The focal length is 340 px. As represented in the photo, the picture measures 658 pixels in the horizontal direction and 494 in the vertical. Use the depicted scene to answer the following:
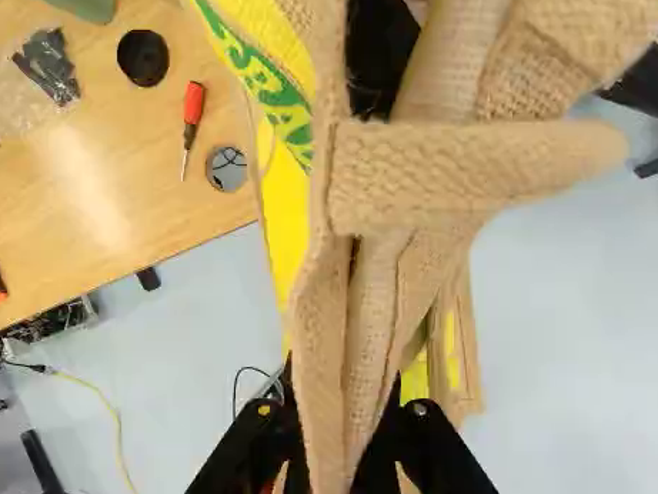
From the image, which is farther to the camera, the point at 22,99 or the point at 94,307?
the point at 94,307

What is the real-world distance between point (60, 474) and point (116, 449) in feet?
1.466

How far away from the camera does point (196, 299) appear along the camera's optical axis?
4.815ft

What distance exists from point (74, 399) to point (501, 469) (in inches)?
77.46

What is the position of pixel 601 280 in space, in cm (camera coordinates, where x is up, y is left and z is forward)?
(-11.2, -91.2, 109.6)

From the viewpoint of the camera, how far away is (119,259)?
670 millimetres

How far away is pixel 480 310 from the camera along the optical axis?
1.192m

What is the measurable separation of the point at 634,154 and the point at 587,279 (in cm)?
41.5

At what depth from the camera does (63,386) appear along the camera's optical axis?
1679 millimetres

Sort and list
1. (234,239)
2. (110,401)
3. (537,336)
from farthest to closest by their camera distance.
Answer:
(110,401) → (234,239) → (537,336)

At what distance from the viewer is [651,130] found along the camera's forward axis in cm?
102.6

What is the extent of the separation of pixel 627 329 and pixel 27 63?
174.6cm

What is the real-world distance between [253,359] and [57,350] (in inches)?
40.72

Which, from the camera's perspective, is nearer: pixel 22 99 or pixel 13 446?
pixel 22 99

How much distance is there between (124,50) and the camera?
0.595m

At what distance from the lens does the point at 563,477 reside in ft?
3.889

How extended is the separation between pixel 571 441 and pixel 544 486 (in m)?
0.210

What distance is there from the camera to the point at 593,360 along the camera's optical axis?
44.22 inches

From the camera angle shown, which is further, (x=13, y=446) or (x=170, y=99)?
(x=13, y=446)

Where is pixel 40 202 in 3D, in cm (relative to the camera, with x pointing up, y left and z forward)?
(8.9, 57.3, 69.2)

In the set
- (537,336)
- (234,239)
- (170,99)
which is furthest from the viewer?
(234,239)

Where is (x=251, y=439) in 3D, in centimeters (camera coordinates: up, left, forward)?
(-6.3, 2.5, 11.0)

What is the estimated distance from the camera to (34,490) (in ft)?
5.896
